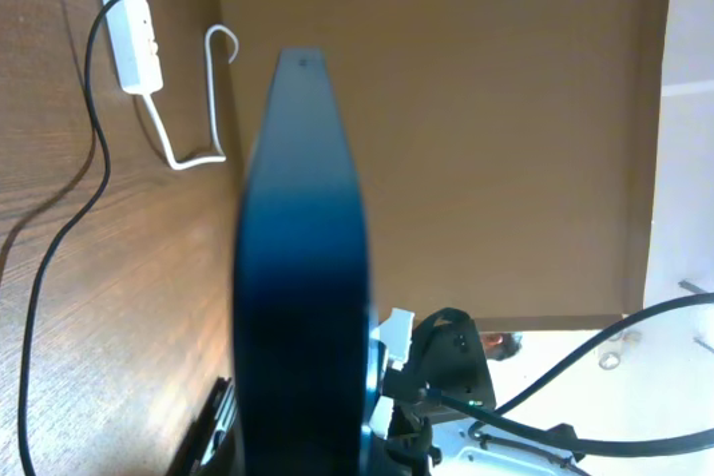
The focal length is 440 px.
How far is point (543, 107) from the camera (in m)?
0.819
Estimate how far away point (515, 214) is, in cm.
87.5
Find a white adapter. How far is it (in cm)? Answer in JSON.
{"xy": [145, 66], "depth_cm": 45.9}
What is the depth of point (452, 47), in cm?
81.7
